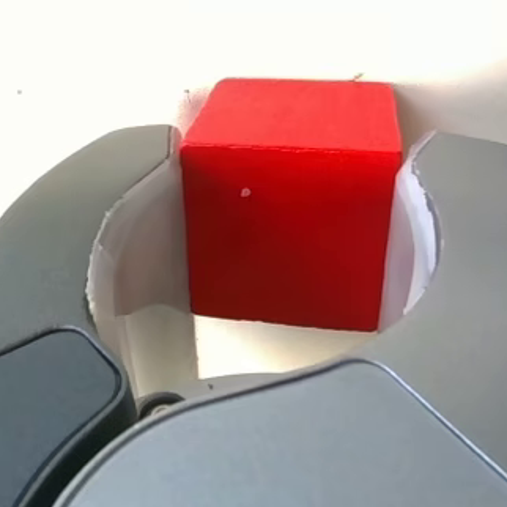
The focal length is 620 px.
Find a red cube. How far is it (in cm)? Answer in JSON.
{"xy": [292, 164], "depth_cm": 11.0}
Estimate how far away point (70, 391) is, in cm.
6.7
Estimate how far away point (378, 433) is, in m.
0.056
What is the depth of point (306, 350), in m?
0.181
